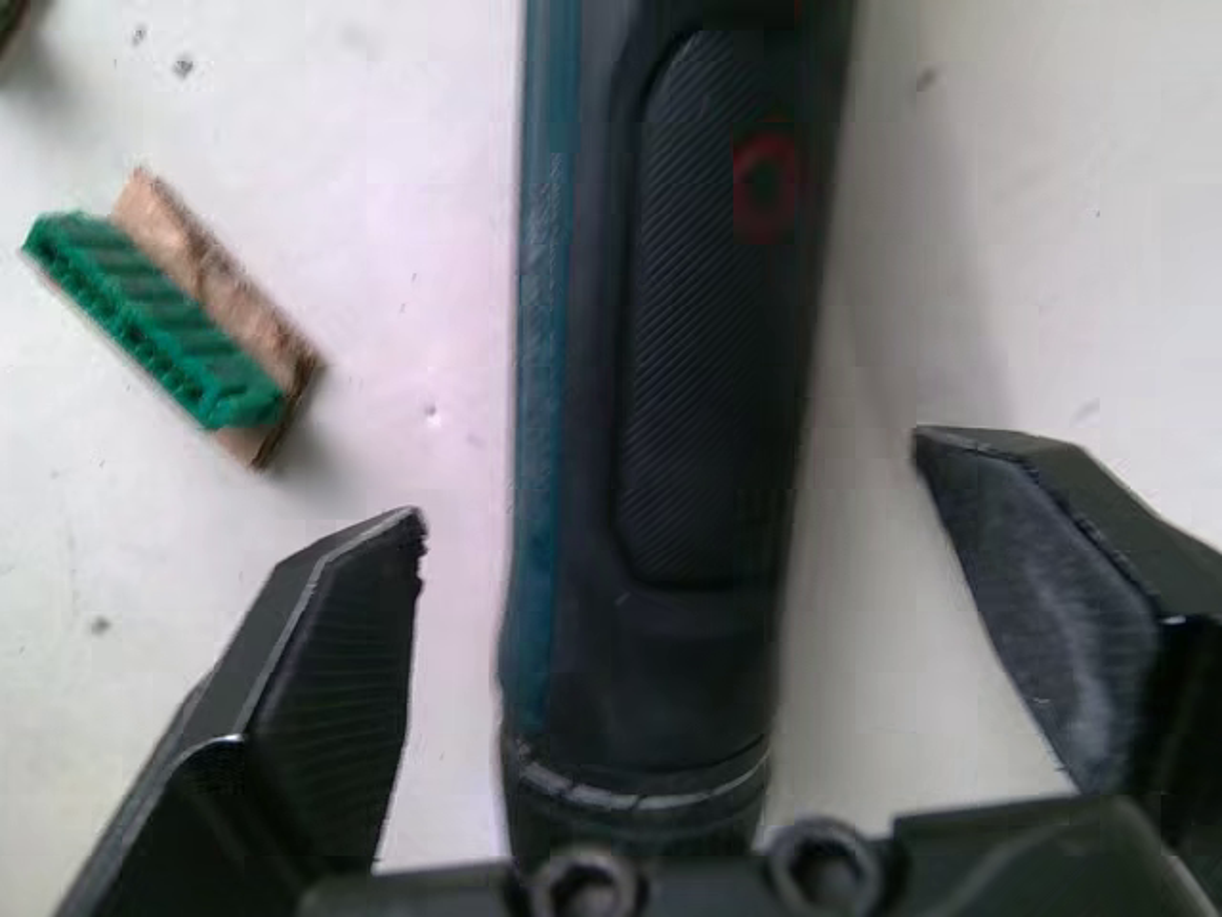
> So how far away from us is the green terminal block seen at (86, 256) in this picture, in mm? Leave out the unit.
114
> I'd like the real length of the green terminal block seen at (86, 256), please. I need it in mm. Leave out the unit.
44
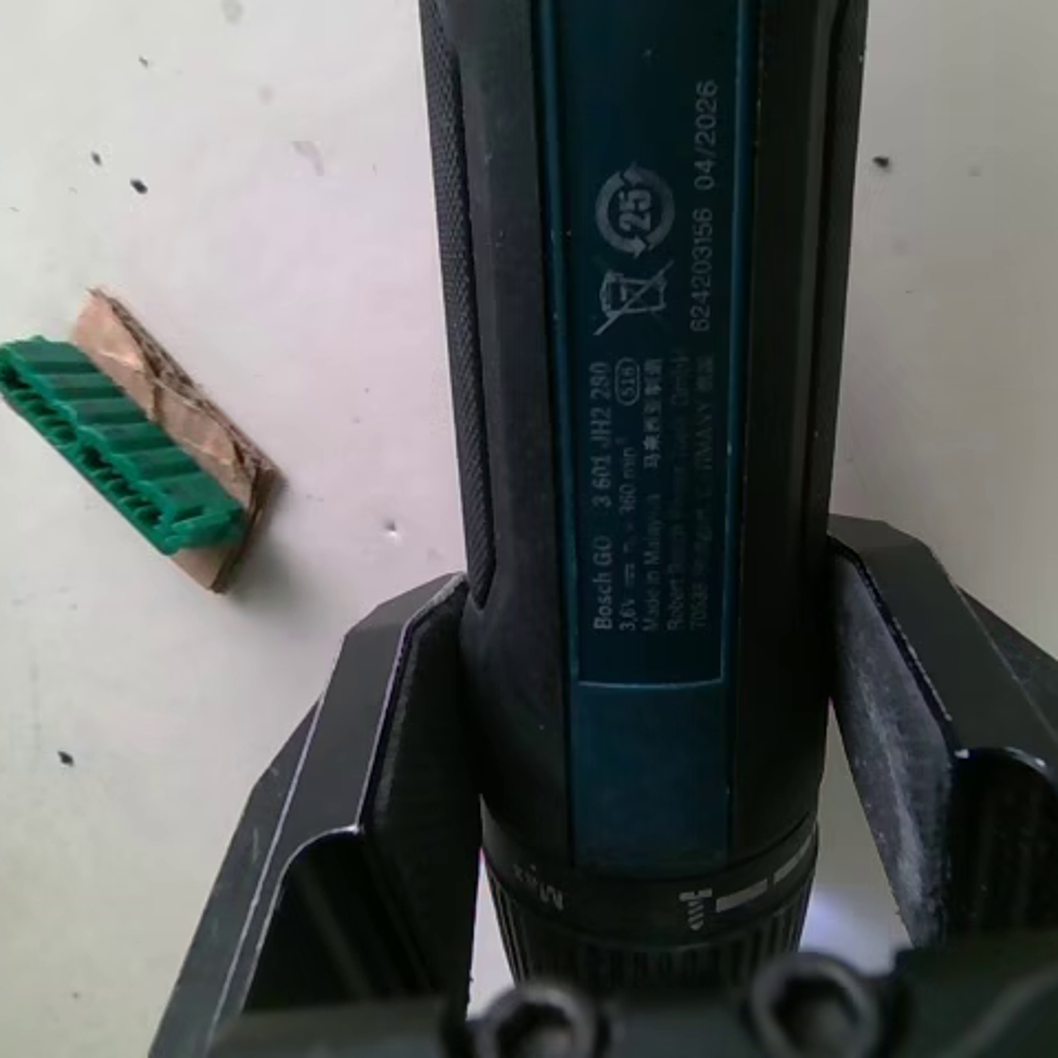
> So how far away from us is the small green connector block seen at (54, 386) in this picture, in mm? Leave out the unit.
128
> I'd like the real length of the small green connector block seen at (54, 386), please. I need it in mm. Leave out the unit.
43
